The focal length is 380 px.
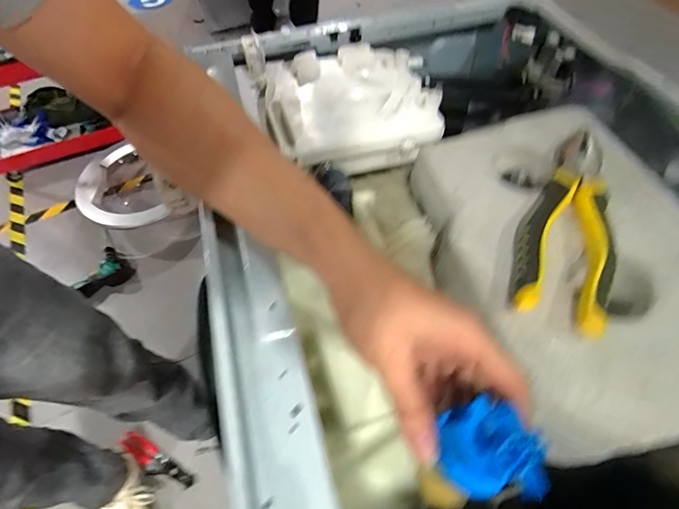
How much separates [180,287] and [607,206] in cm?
122.4

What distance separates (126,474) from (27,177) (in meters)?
1.192

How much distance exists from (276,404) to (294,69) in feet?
1.217

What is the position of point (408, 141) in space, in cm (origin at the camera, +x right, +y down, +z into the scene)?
(7.3, -11.9, 39.7)

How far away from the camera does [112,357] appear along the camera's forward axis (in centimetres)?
55.9

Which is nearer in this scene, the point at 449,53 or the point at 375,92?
the point at 375,92

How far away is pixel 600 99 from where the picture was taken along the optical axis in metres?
0.424

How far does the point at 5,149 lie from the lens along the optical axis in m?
1.500

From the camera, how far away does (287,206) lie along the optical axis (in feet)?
0.822

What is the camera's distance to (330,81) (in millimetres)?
441

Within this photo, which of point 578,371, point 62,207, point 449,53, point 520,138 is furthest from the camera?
point 62,207

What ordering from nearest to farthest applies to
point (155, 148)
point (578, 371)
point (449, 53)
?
point (578, 371) → point (155, 148) → point (449, 53)

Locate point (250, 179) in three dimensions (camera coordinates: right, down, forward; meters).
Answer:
(-0.061, -0.051, 0.258)

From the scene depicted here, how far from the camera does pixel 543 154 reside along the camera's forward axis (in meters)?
0.333

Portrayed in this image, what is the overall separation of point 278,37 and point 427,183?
27.3cm

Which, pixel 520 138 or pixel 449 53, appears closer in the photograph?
pixel 520 138

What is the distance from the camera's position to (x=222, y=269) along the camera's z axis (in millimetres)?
276

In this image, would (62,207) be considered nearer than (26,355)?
No

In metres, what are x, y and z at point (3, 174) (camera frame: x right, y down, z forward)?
(-1.248, -0.297, 1.400)

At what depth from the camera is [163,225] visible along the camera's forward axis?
51.67 inches

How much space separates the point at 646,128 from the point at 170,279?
124.5 centimetres

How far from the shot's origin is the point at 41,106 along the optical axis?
4.829ft

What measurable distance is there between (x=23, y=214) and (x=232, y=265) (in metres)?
1.553
